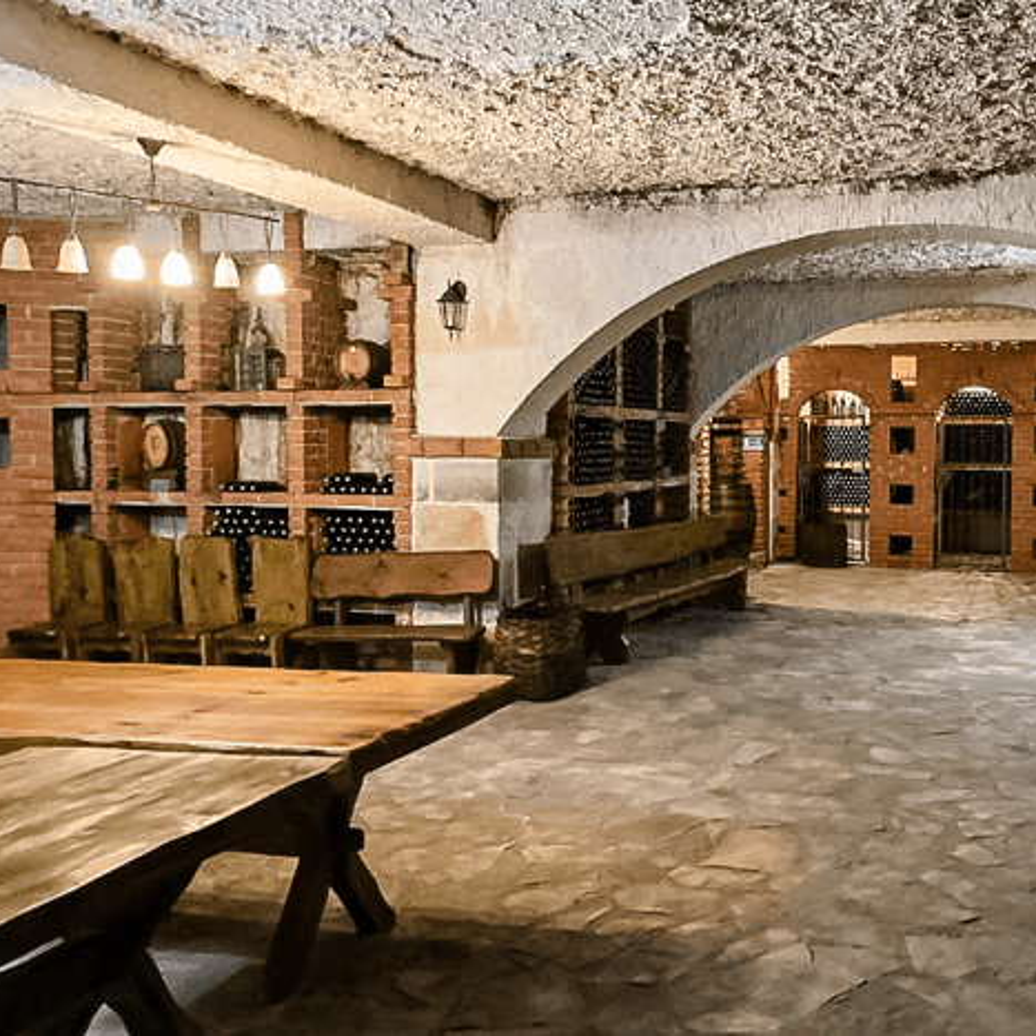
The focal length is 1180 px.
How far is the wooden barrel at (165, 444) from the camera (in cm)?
738.7
